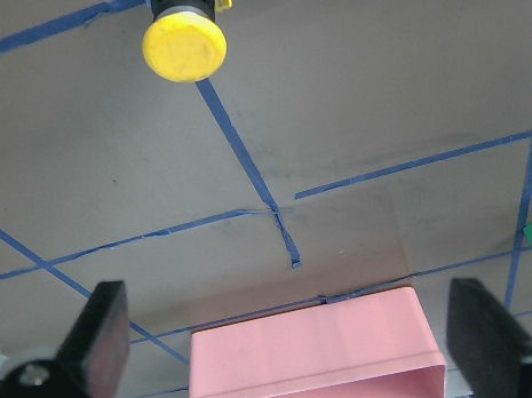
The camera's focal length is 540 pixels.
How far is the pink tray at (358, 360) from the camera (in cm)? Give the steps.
Actual size ~ 29.7 cm
Edge pixels: (190, 394), (436, 345)
Size in pixels = sqrt((436 - 190)**2 + (394 - 345)**2) = 251 px
Depth = focal length * actual size / size in pixels = 540 * 29.7 / 251 = 63.9 cm
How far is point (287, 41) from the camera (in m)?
0.342
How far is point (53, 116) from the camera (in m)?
0.378
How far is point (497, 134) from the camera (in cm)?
43.7
